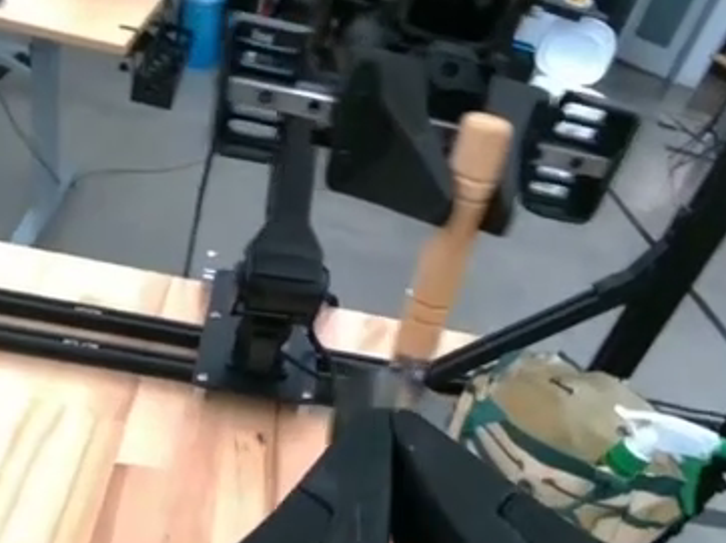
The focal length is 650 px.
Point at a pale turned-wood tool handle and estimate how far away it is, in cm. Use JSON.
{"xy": [482, 143], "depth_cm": 21.5}
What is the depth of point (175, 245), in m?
2.453
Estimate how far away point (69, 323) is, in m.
0.686
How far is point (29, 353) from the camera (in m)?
0.646
